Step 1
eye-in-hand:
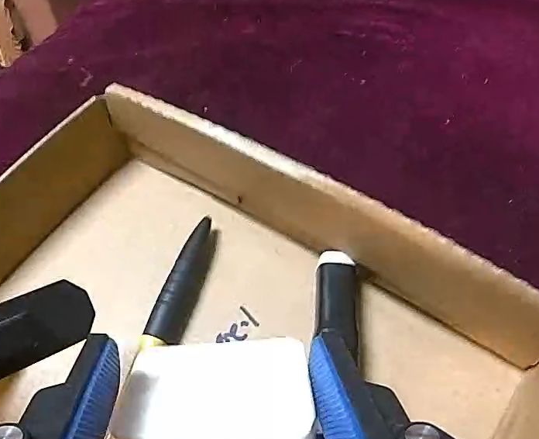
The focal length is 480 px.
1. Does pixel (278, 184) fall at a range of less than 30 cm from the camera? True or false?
true
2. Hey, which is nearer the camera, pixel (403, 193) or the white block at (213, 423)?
the white block at (213, 423)
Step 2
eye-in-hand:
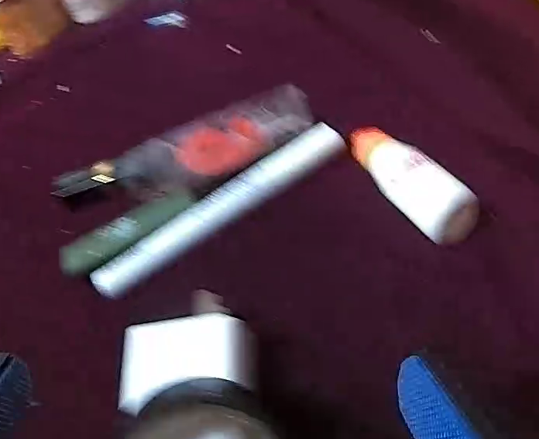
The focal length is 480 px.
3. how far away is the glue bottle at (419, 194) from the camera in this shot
19.5 cm
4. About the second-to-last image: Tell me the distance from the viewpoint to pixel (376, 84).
22.9 cm
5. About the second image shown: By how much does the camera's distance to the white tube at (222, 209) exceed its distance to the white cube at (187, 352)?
6.8 cm
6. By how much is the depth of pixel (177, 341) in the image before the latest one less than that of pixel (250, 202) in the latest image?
7.9 cm
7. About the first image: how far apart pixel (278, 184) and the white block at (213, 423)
8.3 cm
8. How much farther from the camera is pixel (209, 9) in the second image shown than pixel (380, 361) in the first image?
23.7 cm
